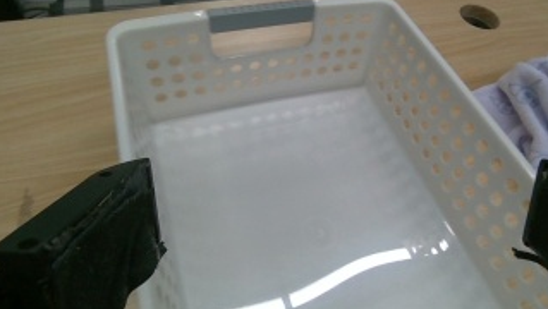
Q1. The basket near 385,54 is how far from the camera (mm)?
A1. The camera is 303 millimeters from the basket near 385,54.

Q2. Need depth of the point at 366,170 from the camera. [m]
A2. The camera is 0.29 meters from the point at 366,170.

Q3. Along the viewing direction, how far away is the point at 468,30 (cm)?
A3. 42 centimeters, roughly.

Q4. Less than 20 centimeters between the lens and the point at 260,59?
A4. no

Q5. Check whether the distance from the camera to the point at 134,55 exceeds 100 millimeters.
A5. yes

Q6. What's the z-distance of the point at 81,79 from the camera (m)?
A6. About 0.33 meters.

